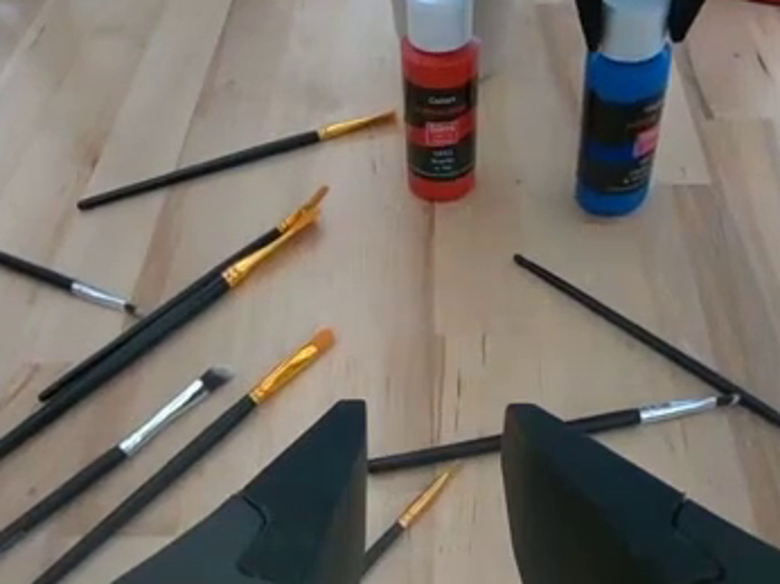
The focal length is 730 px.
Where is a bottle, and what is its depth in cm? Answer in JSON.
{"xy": [440, 46], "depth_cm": 29.7}
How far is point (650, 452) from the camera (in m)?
0.269
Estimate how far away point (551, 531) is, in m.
0.085
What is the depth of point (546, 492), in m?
0.086
